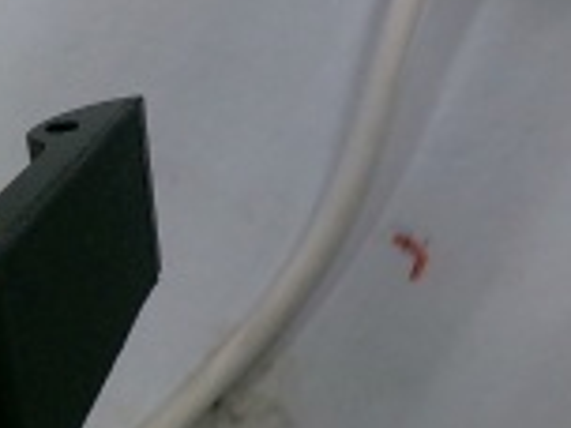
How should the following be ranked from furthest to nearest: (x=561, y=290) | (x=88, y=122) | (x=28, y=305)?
1. (x=561, y=290)
2. (x=88, y=122)
3. (x=28, y=305)

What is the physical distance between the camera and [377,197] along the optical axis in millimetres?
188

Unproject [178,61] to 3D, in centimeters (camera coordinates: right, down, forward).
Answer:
(-2.4, -3.6, 19.2)

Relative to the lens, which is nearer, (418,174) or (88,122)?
(88,122)

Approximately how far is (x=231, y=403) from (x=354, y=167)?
0.205ft

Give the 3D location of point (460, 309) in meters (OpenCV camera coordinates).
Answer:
(0.041, 0.022, 0.188)

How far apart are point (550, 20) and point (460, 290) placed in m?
0.066

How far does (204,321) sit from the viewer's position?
0.197 meters

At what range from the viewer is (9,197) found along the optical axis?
8.5 centimetres

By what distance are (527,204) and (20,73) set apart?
4.81 inches

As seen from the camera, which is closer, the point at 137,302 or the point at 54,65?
the point at 137,302

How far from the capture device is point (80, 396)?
0.289 feet

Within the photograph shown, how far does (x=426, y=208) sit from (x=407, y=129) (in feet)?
0.061

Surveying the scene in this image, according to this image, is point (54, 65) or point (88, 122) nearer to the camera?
point (88, 122)

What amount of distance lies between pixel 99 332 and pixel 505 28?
0.125m

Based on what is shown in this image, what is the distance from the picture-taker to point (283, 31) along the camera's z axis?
188mm

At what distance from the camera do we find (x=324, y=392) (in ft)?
0.637

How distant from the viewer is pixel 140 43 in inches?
7.59

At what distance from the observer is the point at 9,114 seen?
198 mm

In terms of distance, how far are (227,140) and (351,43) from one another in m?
0.037

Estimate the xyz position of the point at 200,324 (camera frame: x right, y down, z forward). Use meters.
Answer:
(-0.019, 0.025, 0.197)

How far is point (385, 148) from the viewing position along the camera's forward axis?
18.7 cm

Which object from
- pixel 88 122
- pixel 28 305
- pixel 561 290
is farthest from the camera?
pixel 561 290
